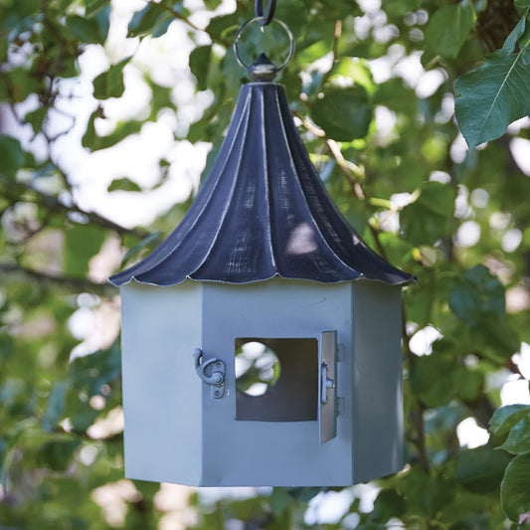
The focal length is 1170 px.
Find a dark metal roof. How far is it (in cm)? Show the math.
Pixel: (262, 211)
Opposite edges: (109, 279), (333, 205)
Apparent size = √((333 − 109)² + (279 − 205)²) = 236 px
Physical size ≈ 18.5 cm
Depth = focal length × physical size ÷ apparent size = 1170 × 18.5 ÷ 236 = 91.7 cm
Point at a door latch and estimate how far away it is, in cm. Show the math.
Pixel: (214, 373)
Opposite edges: (196, 348), (223, 395)
Apparent size = √((223 − 196)² + (395 − 348)²) = 54 px
Physical size ≈ 4.0 cm
Depth = focal length × physical size ÷ apparent size = 1170 × 4.0 ÷ 54 = 86.7 cm
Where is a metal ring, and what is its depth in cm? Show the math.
Pixel: (257, 20)
Opposite edges: (234, 41), (293, 43)
Apparent size = √((293 − 234)² + (43 − 41)²) = 59 px
Physical size ≈ 4.8 cm
Depth = focal length × physical size ÷ apparent size = 1170 × 4.8 ÷ 59 = 95.2 cm
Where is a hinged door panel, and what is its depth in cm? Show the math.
Pixel: (327, 386)
Opposite edges: (327, 441), (328, 331)
Apparent size = √((328 − 327)² + (441 − 331)²) = 110 px
Physical size ≈ 8.0 cm
Depth = focal length × physical size ÷ apparent size = 1170 × 8.0 ÷ 110 = 85.1 cm
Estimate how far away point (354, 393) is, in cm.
88.3
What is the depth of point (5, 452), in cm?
124.8
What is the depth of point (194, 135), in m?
1.160
